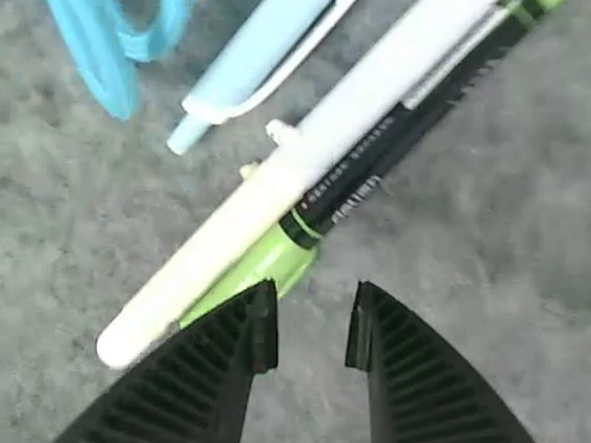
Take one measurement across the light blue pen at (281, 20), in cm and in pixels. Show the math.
Real size ≈ 1.5 cm
Endpoints: (260, 3), (313, 47)
Apparent size = √((313 - 260)² + (47 - 3)²) = 69 px
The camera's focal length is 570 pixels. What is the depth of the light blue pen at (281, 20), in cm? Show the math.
Distance = focal length × real size / apparent size = 570 × 1.5 / 69 = 12.4 cm
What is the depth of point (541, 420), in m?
0.167
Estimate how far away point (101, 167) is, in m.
0.140
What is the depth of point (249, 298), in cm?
11.9
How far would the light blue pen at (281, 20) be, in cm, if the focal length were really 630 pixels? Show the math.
Distance = focal length × real size / apparent size = 630 × 1.5 / 69 = 13.7 cm
